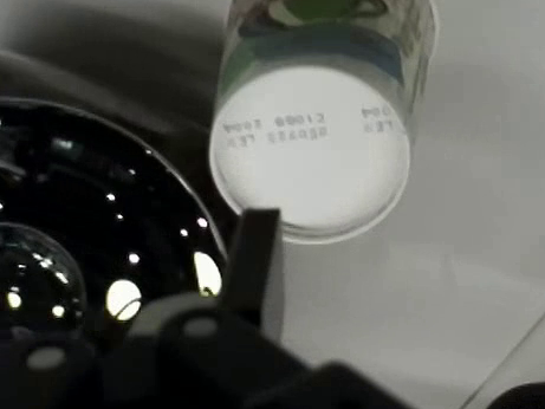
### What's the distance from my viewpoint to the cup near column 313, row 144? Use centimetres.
25.2cm

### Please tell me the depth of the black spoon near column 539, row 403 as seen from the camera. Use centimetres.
44.4cm

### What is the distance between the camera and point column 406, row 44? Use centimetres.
28.7cm

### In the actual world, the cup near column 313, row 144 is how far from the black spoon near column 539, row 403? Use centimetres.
25.8cm

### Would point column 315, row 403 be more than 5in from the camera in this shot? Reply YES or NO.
NO

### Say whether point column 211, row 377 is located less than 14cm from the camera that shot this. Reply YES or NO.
YES

